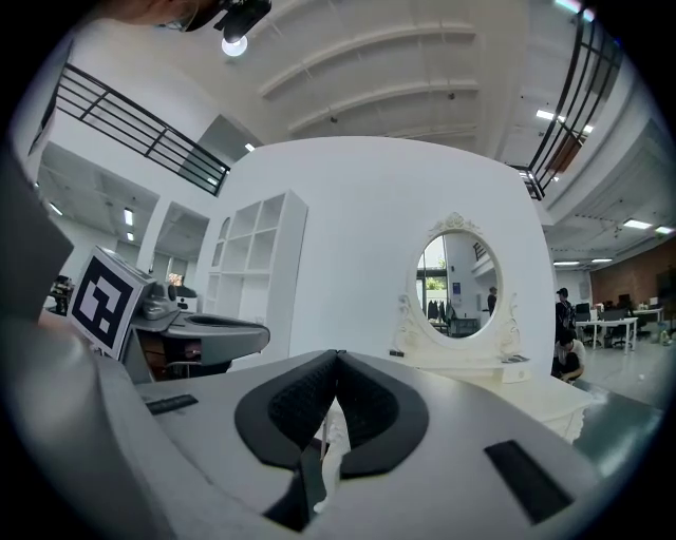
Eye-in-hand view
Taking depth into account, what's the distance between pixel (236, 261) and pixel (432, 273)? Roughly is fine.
157 cm
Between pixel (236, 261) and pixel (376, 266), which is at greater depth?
Pixel (236, 261)
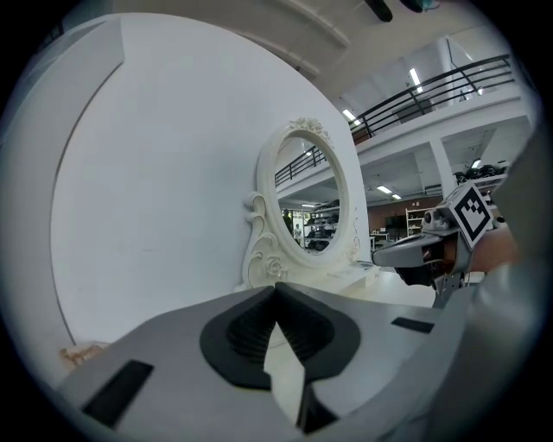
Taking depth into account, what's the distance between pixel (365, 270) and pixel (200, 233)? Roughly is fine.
69 cm
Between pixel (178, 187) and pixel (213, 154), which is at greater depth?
Pixel (213, 154)
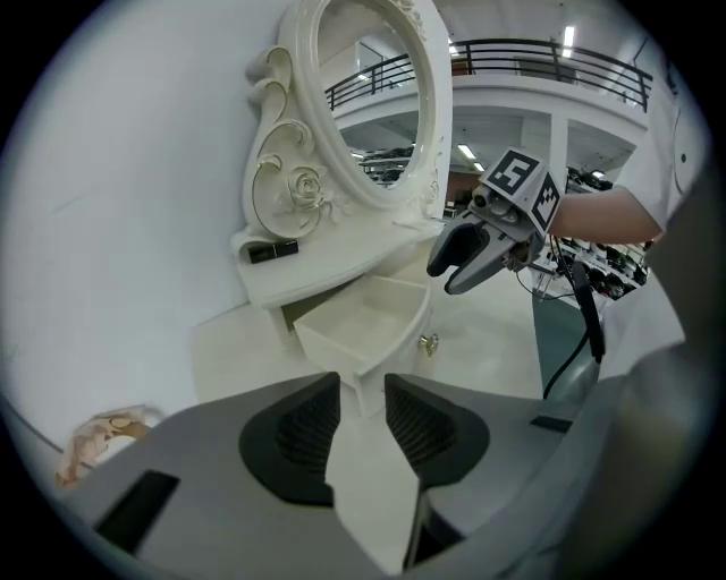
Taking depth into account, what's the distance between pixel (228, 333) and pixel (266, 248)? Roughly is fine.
14 cm
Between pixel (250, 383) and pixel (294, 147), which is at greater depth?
Pixel (294, 147)
